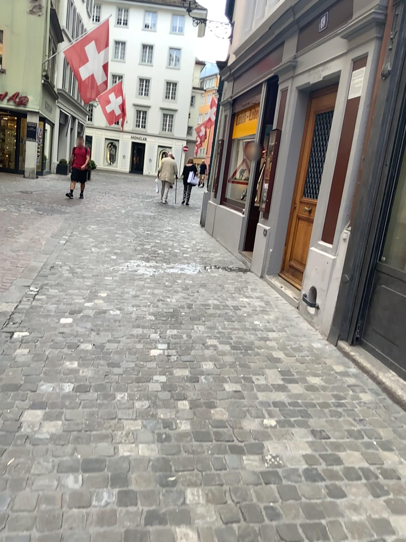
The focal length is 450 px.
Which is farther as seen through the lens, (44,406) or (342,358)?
(342,358)

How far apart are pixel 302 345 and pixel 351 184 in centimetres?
138

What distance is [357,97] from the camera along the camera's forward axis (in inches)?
150

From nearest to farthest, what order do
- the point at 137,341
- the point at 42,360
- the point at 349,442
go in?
the point at 349,442, the point at 42,360, the point at 137,341

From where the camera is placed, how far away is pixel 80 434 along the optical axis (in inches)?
88.9

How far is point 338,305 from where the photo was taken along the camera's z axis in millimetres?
3723

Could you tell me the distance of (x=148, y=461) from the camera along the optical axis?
2102 mm

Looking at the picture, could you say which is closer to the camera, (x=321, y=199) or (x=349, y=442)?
(x=349, y=442)

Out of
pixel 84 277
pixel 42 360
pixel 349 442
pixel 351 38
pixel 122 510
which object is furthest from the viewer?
pixel 84 277

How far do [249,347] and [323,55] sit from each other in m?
3.06

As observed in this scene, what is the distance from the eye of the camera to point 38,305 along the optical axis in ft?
13.2

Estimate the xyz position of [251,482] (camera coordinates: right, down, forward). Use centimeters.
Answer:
(22, 98, 203)

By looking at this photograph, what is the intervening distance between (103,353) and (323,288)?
1.99 meters

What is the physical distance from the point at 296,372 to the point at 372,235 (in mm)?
1221

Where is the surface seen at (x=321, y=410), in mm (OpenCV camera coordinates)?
(718, 877, 2709)

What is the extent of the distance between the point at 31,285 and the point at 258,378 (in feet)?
8.53

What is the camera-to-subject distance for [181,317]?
4.08 m

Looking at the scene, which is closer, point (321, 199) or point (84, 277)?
point (321, 199)

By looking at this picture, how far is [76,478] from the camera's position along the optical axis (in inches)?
76.4

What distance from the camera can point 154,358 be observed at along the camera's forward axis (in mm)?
3209

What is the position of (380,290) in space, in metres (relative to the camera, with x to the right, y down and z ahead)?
(1.35, 0.19, 3.39)

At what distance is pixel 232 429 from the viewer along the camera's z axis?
242 cm

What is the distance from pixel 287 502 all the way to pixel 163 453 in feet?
2.02
